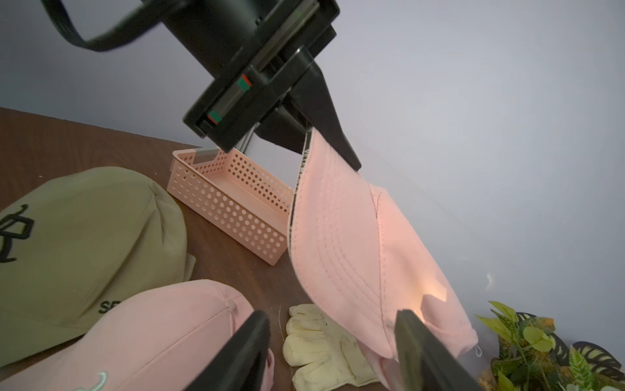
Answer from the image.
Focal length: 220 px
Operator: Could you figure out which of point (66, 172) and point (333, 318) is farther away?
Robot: point (66, 172)
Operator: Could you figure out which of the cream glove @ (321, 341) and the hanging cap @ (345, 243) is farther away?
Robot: the cream glove
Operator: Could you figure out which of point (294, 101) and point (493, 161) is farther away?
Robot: point (493, 161)
